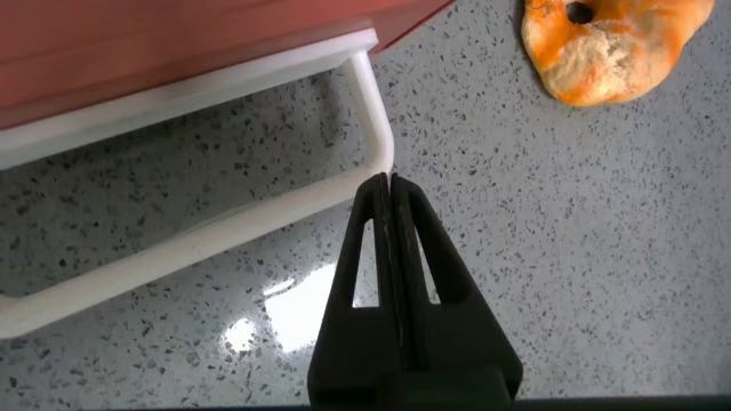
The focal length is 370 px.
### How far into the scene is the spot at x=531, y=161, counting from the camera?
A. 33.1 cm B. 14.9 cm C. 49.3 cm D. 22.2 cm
D

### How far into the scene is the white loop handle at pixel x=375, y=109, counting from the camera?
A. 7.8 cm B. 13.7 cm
B

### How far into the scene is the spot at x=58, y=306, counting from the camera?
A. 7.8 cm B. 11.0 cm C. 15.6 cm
B

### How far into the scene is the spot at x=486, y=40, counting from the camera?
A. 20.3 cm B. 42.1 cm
A

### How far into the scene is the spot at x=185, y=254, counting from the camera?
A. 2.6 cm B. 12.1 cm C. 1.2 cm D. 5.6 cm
B

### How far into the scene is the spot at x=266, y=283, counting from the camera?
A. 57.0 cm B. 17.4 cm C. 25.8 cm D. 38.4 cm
B

